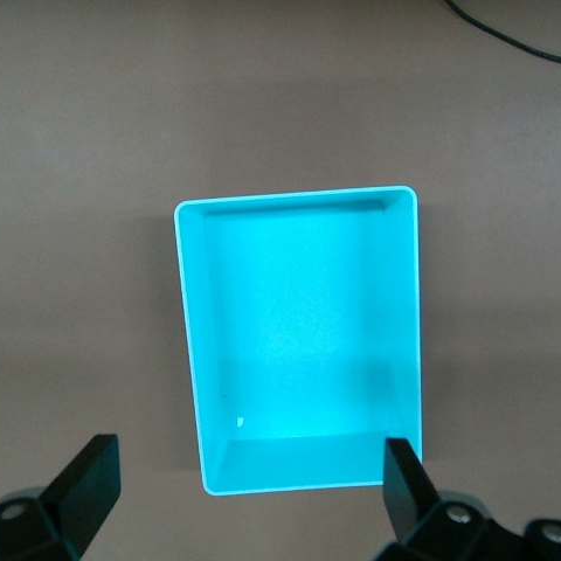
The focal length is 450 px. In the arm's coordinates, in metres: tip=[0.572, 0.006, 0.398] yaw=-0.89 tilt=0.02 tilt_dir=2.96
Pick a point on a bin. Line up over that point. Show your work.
Bin: at (416, 305)
Going straight down, the gripper lands at: (277, 289)
Offset right in the picture ≈ 0.144 m
Offset up in the picture ≈ -0.005 m
Picture right, in the arm's axes = (cos(yaw), sin(yaw)) = (cos(-0.89), sin(-0.89)) = (0.629, -0.777)
Picture up, in the arm's axes = (-sin(yaw), cos(yaw)) = (0.777, 0.629)
Move = offset right * picture right + offset up * picture up = 0.144 * (0.629, -0.777) + (-0.005) * (0.777, 0.629) = (0.087, -0.115) m
New position = tip + move = (0.572, 0.006) + (0.087, -0.115) = (0.659, -0.109) m
Length of the move = sqrt(0.087^2 + (-0.115)^2) = 0.144 m
Already lined up (within 0.02 m)? 0.144 >= 0.02, so no
